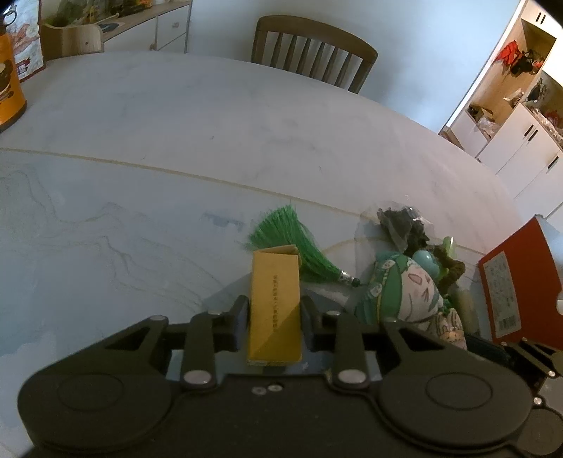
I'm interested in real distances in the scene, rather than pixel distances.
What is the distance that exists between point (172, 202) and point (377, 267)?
0.180 meters

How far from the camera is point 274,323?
0.470 ft

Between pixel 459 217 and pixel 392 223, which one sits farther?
pixel 459 217

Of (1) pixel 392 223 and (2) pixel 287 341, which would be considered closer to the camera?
(2) pixel 287 341

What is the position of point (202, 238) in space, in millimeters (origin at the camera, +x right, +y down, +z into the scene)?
(-59, -1, 201)

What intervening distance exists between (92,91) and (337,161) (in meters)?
0.375

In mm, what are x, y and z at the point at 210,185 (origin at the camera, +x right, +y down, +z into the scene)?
(-60, -49, 230)

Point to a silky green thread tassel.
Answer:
[285,235]

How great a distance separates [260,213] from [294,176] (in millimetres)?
62

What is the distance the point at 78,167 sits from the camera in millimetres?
205

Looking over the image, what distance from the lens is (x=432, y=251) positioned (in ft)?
0.749

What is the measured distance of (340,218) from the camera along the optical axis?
24.6 cm

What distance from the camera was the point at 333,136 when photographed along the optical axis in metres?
0.319

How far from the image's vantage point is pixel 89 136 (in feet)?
0.755

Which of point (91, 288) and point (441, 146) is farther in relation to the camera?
point (441, 146)

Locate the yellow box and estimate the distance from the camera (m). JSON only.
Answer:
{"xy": [275, 303], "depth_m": 0.150}

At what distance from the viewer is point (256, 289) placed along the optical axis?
0.153 metres

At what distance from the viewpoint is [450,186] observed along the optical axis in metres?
0.347

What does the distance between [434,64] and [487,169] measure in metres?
0.733
